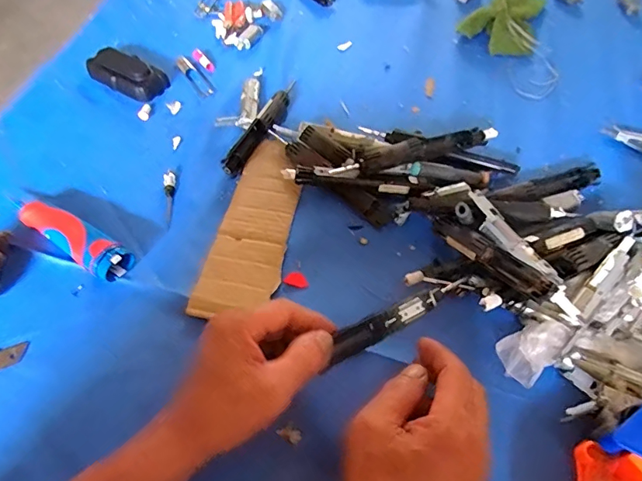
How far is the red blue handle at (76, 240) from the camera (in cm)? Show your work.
Opposite edges: (22, 204), (126, 273)
Actual span ≈ 11.7 cm
Span in pixels = √((126 - 22)² + (273 - 204)²) = 125 px
Focal length ≈ 460 px
Distance from the camera = focal length × actual span / span in pixels = 460 × 11.7 / 125 = 43.1 cm
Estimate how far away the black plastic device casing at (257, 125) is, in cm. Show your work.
Opposite edges: (295, 82), (223, 169)
Actual span ≈ 12.8 cm
Span in pixels = √((295 - 223)² + (169 - 82)²) = 113 px
Distance from the camera = focal length × actual span / span in pixels = 460 × 12.8 / 113 = 52.1 cm
